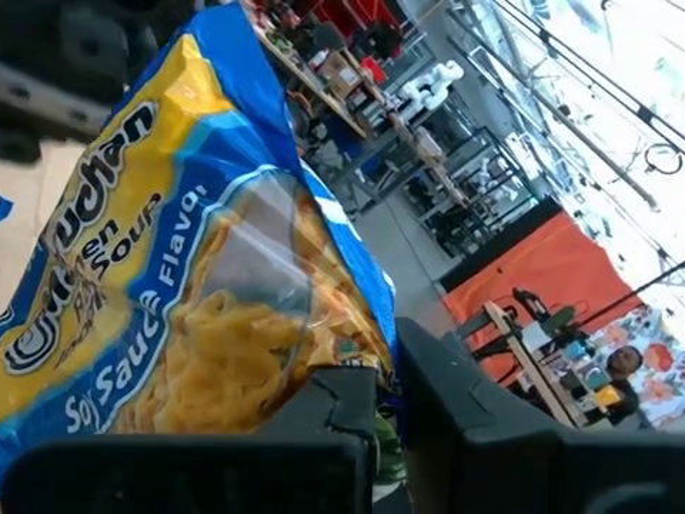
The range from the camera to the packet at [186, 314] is 0.10 meters.
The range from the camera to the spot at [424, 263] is 5.19 meters.
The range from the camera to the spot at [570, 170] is 4.76 meters.
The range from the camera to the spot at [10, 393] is 0.12 meters.
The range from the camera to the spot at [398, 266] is 4.55 meters.
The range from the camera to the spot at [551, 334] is 2.58 meters.
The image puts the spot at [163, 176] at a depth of 0.10 meters.
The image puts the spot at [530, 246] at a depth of 4.40 meters.
